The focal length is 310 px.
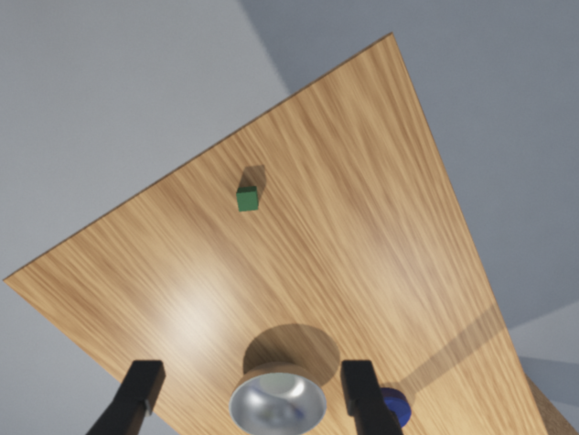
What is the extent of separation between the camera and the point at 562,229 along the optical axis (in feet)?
4.92

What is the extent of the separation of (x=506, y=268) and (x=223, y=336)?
1.64 metres

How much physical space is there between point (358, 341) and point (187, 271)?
27.0cm

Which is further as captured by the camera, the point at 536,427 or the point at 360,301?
the point at 536,427

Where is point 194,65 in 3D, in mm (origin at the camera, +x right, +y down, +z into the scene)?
(-360, -570, 1136)

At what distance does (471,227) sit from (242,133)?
1459 mm

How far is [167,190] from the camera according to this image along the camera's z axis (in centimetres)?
35.5

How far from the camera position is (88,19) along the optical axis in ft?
3.48

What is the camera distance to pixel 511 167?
1.36 meters

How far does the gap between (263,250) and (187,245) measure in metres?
0.10

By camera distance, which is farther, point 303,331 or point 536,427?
point 536,427

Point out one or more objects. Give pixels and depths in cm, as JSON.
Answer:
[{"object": "block", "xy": [247, 199], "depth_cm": 34.1}, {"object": "bowl", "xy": [277, 401], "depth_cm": 49.3}]

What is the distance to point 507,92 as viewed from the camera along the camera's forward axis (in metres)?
1.24

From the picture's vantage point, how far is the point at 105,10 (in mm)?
1054

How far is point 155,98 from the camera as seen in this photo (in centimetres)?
117.2

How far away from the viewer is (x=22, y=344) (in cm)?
160.4

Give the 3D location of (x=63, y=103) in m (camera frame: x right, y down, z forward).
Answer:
(-0.880, -0.443, 1.159)
